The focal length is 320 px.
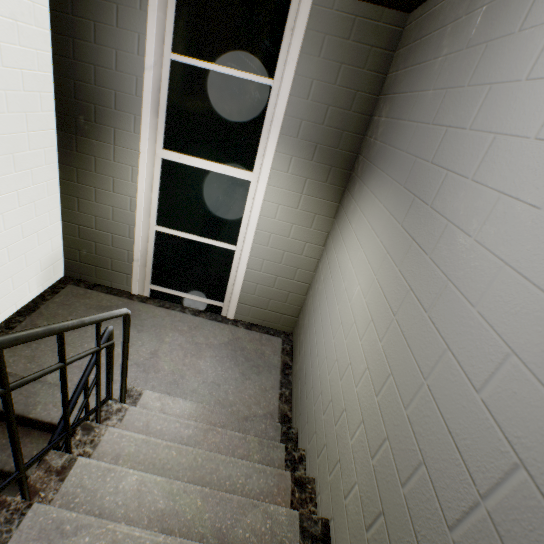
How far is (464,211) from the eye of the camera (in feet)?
4.06

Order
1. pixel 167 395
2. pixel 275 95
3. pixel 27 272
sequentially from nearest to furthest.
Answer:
1. pixel 167 395
2. pixel 275 95
3. pixel 27 272

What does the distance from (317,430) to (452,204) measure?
5.57 feet

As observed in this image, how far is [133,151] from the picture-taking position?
3.19 m

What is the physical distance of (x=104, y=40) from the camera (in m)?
2.76

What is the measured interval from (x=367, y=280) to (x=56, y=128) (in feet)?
11.0

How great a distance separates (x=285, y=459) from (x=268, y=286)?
193cm

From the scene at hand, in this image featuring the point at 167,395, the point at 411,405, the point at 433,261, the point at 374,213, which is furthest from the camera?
the point at 167,395

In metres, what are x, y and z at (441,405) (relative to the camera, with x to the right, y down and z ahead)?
(0.56, 0.44, 1.10)

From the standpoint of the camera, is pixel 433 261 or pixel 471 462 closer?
pixel 471 462

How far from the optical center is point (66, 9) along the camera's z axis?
8.73 feet

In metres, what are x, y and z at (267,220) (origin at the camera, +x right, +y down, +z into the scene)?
(-0.06, -0.56, 3.46)

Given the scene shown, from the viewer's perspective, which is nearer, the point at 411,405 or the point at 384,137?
the point at 411,405

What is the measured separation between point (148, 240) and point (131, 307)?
0.83 metres

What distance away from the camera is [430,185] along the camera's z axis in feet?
5.07

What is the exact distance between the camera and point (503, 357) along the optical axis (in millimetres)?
905

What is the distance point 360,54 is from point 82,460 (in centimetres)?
349

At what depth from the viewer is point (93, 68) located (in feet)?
9.39

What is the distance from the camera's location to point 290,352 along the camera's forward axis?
150 inches

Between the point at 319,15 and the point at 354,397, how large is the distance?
9.56 ft

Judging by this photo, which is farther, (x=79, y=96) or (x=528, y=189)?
(x=79, y=96)

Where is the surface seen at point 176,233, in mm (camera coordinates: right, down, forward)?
(-1152, -463, 3767)

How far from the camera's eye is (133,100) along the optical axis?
2972mm
